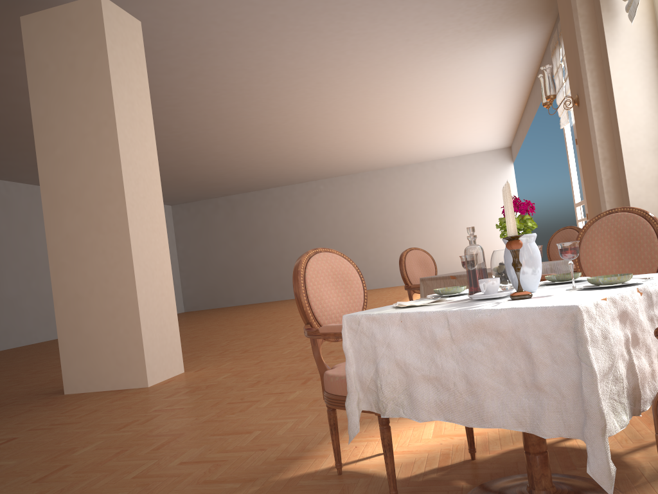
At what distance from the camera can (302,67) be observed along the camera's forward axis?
8859mm

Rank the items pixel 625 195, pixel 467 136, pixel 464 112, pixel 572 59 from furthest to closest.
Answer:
pixel 467 136 > pixel 464 112 > pixel 572 59 > pixel 625 195

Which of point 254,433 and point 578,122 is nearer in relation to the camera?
point 254,433

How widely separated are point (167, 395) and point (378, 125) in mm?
9879

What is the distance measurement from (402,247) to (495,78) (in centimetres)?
903

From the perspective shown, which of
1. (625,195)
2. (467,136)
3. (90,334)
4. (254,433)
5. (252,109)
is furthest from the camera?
(467,136)

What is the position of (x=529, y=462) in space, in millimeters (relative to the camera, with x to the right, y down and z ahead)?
(623, 647, 1773)

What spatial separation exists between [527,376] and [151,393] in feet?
13.2

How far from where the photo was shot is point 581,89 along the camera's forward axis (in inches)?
179

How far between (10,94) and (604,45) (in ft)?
26.0

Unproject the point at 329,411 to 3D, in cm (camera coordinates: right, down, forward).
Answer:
(0, 64, 230)

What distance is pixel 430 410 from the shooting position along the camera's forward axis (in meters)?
1.59

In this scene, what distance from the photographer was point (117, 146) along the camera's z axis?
519cm

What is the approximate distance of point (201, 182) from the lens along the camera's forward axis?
17.4m

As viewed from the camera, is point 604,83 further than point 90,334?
No

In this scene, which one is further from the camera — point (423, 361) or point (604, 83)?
point (604, 83)

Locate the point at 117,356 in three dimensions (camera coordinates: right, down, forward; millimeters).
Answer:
(-1927, 931, 5202)

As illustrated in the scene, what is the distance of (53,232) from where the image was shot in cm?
537

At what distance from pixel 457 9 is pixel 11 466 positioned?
278 inches

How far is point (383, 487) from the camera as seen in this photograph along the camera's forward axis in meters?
2.11

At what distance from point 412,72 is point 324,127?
10.8ft

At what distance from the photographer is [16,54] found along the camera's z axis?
7.09 meters

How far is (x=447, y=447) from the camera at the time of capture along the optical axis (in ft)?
8.10
